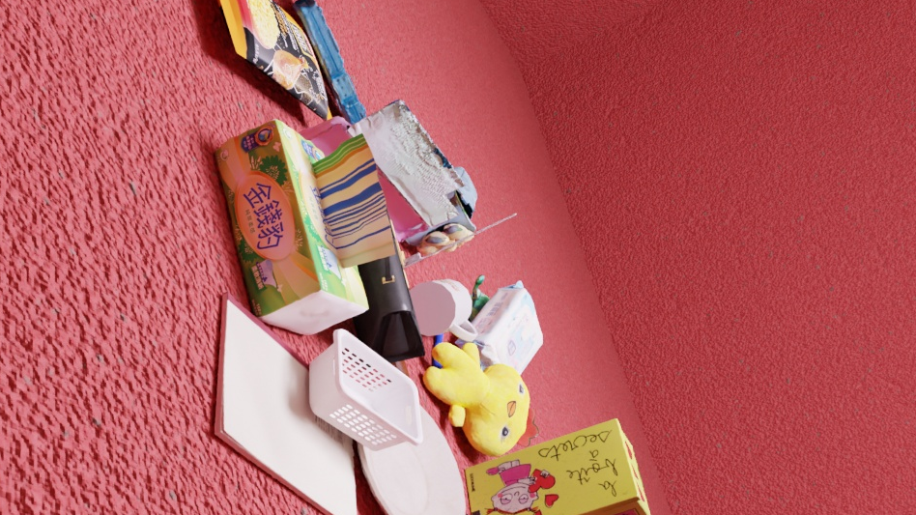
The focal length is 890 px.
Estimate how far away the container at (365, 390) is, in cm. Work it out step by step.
Edge pixels: (312, 360), (421, 441)
Actual span ≈ 13.4 cm
Apparent span = √((421 − 312)² + (441 − 360)²) = 136 px
Depth = focal length × actual span ÷ apparent span = 890 × 13.4 ÷ 136 = 87.7 cm
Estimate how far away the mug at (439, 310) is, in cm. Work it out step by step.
Edge pixels: (412, 302), (472, 302)
Actual span ≈ 8.5 cm
Apparent span = 472 − 412 = 60 px
Depth = focal length × actual span ÷ apparent span = 890 × 8.5 ÷ 60 = 126.1 cm
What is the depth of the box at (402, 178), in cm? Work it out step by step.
Edge pixels: (303, 132), (474, 228)
Actual span ≈ 24.6 cm
Apparent span = √((474 − 303)² + (228 − 132)²) = 196 px
Depth = focal length × actual span ÷ apparent span = 890 × 24.6 ÷ 196 = 111.7 cm
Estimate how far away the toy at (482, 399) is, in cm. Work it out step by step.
Edge pixels: (434, 345), (522, 436)
Actual span ≈ 17.6 cm
Apparent span = √((522 − 434)² + (436 − 345)²) = 127 px
Depth = focal length × actual span ÷ apparent span = 890 × 17.6 ÷ 127 = 123.3 cm
